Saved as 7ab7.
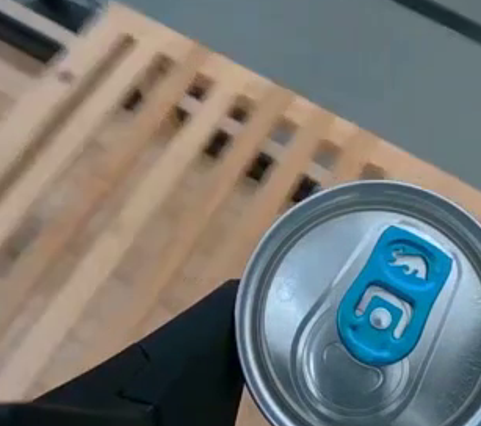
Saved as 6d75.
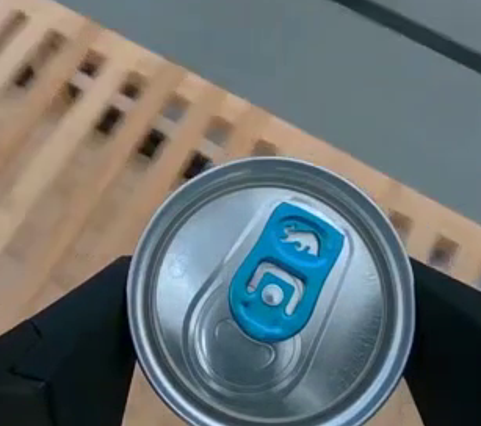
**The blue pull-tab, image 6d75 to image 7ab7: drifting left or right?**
Right.

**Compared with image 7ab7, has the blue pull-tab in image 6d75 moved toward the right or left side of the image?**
Left.

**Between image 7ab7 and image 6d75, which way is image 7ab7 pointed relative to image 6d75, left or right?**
Left.

